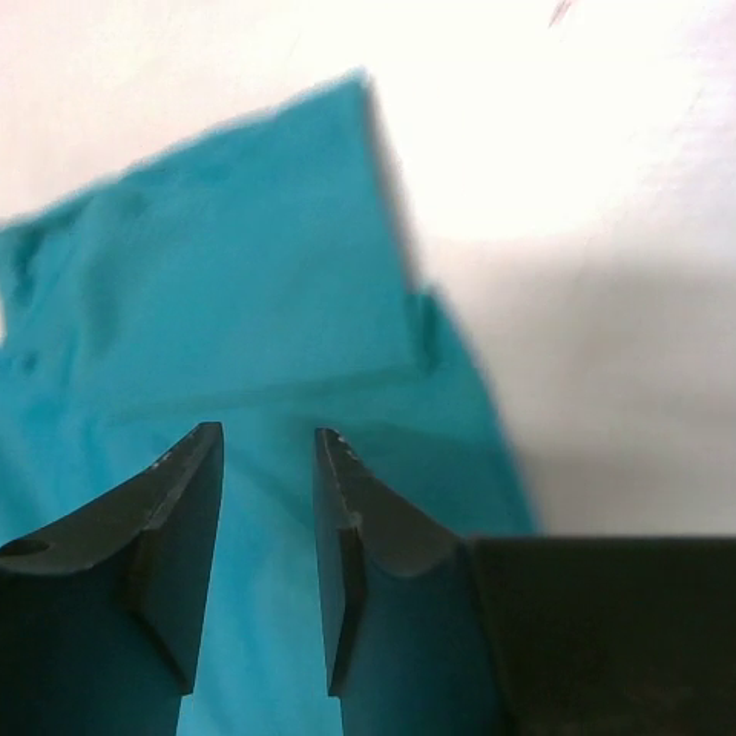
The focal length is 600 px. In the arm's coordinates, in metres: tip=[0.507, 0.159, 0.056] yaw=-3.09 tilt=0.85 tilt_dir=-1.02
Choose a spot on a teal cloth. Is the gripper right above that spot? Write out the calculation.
Teal cloth: at (223, 282)
Going straight down, the gripper lands at: (318, 419)
Gap right in the picture ≈ -0.029 m
Gap up in the picture ≈ 0.039 m
Picture right, in the arm's axes = (cos(yaw), sin(yaw)) = (cos(-3.09), sin(-3.09)) = (-0.999, -0.052)
Picture up, in the arm's axes = (-sin(yaw), cos(yaw)) = (0.052, -0.999)
Move = gap right · picture right + gap up · picture up = -0.029 · (-0.999, -0.052) + 0.039 · (0.052, -0.999) = (0.031, -0.037) m
Goal = tip + move = (0.507, 0.159) + (0.031, -0.037) = (0.538, 0.122) m
Distance to move = √(0.031² + (-0.037)²) = 0.048 m
Lined up (within 0.02 m)? 0.048 ≥ 0.02, so no
